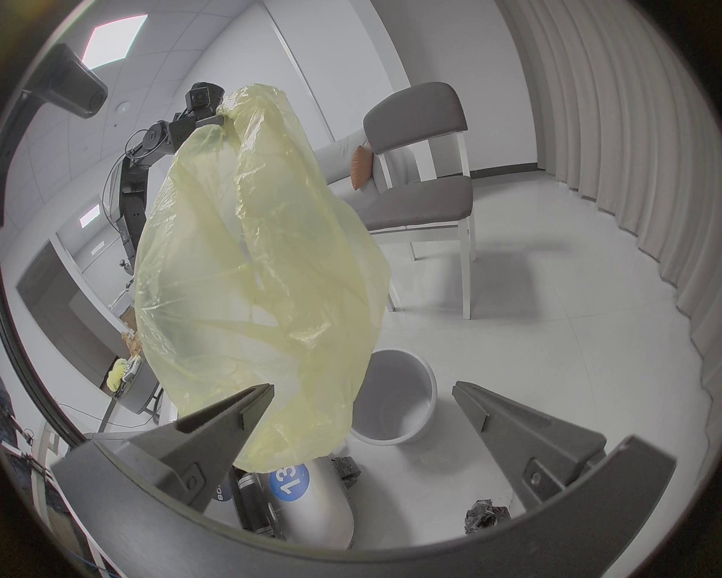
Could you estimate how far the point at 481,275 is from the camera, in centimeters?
81.3 centimeters.
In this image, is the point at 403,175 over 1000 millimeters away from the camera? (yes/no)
Yes.
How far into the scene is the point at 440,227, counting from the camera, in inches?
19.4 inches.
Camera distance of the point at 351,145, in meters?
1.579 meters.
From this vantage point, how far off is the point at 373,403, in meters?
0.561 meters.
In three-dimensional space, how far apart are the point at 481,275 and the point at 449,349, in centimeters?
40.6 centimeters.
